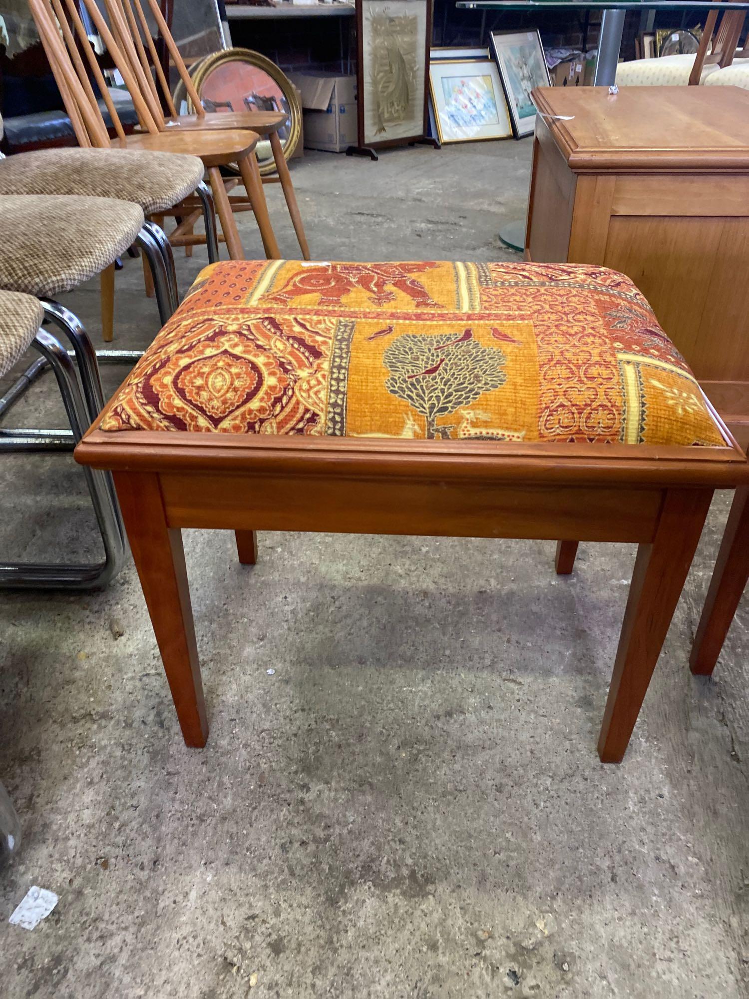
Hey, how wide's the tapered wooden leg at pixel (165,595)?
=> The true width of the tapered wooden leg at pixel (165,595) is 0.05 meters.
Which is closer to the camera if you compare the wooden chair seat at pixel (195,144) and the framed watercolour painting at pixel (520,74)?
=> For the wooden chair seat at pixel (195,144) versus the framed watercolour painting at pixel (520,74), closer to the camera is the wooden chair seat.
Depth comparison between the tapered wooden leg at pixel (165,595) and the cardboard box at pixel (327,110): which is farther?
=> Between the tapered wooden leg at pixel (165,595) and the cardboard box at pixel (327,110), the more distant from the lens is the cardboard box.
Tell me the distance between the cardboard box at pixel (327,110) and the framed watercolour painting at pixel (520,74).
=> The cardboard box at pixel (327,110) and the framed watercolour painting at pixel (520,74) sit about 1.08 meters from each other.
